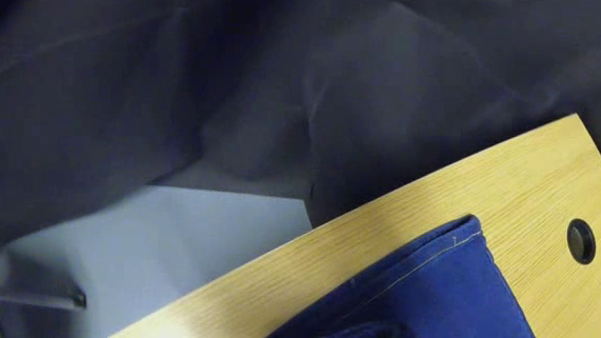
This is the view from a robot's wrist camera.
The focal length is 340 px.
Need the closer of point x=446, y=331 and point x=201, y=46 to the camera.
Answer:
point x=446, y=331
distance from camera to point x=473, y=114, in cm?
Answer:
around 49.7 cm
Would you say point x=563, y=114 or point x=173, y=191 is farther from the camera?
Answer:
point x=173, y=191
Please report the distance between the lens and point x=238, y=47. Give it in cm.
Answer:
around 55.5 cm
Give me the depth of point x=600, y=16. Give it in cm.
Answer:
around 25.2 cm
